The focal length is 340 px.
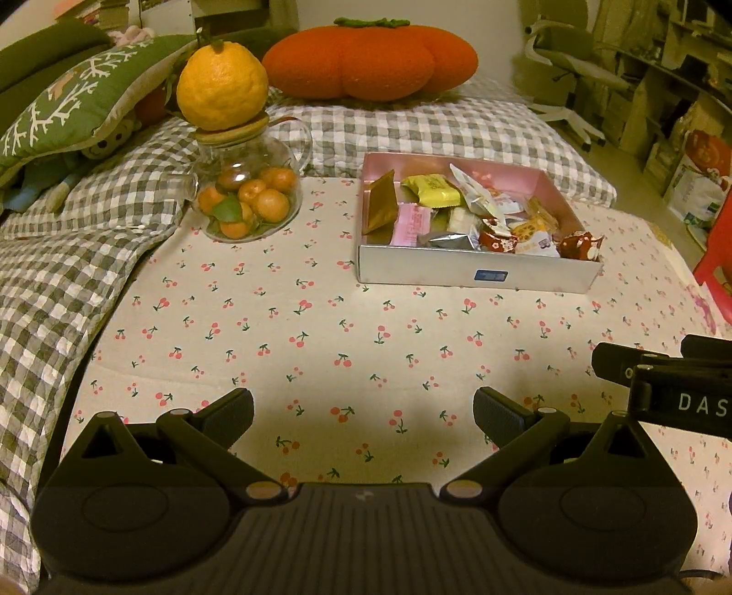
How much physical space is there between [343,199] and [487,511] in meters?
0.404

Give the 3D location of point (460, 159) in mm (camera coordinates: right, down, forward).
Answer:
(130, -203, 411)

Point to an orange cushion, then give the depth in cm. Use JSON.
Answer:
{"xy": [371, 60], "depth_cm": 36.8}

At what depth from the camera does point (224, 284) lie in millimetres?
325

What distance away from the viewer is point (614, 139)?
5.255 feet

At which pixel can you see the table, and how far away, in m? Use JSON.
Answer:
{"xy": [320, 330], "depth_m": 0.291}

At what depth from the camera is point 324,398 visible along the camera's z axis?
0.825 ft

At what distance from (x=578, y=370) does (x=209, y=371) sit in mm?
321

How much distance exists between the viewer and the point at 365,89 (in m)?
0.400

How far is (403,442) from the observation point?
22.8cm

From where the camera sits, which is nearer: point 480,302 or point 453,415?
point 453,415

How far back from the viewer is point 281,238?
368 mm

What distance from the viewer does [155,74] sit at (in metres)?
0.383

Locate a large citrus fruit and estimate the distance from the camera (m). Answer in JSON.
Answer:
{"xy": [222, 89], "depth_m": 0.245}

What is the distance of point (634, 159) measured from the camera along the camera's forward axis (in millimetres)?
1530

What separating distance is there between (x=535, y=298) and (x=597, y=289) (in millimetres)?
98

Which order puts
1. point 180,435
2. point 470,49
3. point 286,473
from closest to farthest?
1. point 180,435
2. point 286,473
3. point 470,49

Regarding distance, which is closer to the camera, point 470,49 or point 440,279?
point 440,279

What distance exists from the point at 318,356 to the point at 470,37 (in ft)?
7.441

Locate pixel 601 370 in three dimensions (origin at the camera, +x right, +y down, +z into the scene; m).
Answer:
(0.126, 0.031, 0.146)
